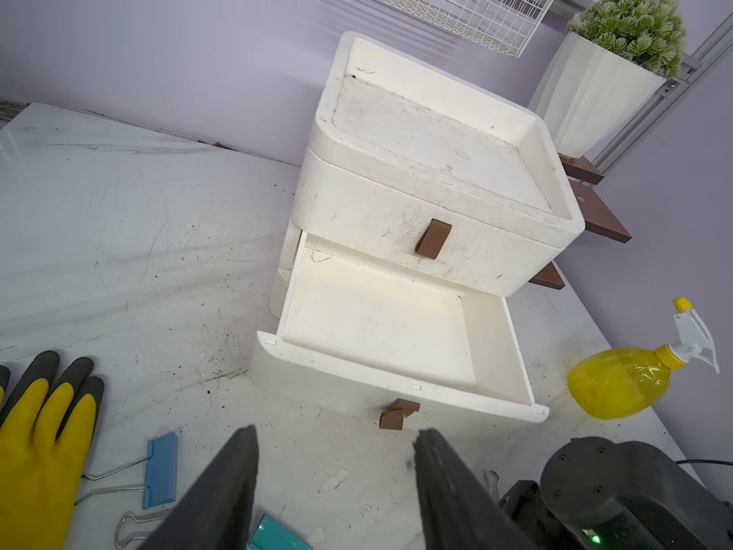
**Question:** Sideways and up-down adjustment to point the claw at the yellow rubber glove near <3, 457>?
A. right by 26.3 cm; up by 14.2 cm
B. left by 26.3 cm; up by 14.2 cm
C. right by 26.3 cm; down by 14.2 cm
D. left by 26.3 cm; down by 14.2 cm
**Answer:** D

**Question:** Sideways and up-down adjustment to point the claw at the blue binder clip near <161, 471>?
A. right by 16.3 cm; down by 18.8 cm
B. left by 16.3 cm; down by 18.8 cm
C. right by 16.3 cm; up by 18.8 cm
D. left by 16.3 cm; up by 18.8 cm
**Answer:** B

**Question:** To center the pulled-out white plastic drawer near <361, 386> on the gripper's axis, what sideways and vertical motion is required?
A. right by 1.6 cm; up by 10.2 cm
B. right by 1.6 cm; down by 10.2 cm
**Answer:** B

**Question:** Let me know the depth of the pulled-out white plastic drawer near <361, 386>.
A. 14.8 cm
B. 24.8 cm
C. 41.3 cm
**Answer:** B

